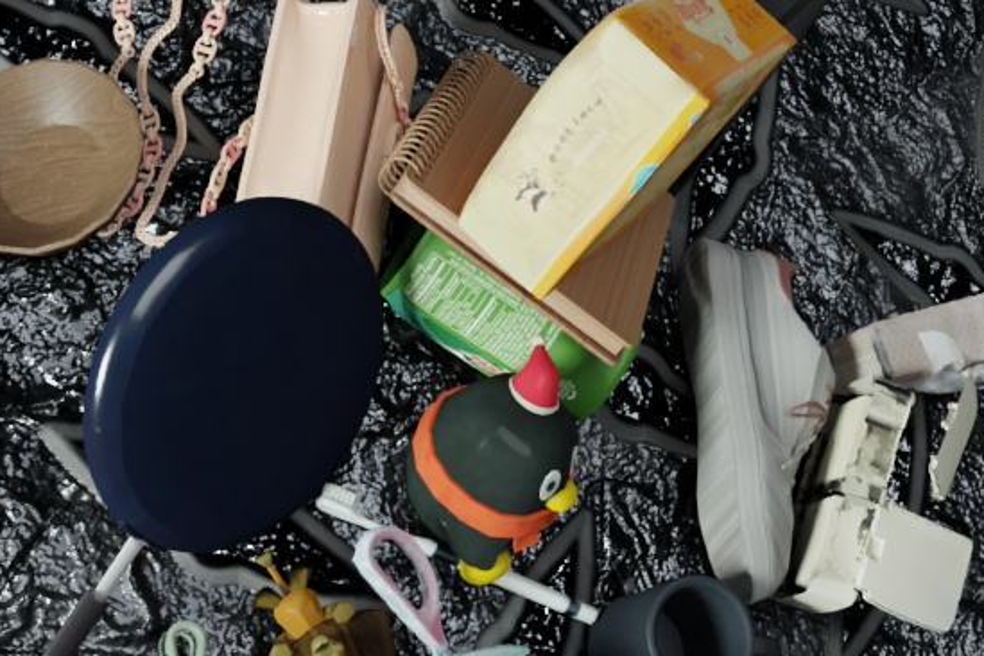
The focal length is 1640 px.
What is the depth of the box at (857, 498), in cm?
98.2
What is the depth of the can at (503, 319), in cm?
98.2
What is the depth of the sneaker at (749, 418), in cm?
103.4
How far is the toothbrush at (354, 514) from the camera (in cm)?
97.2
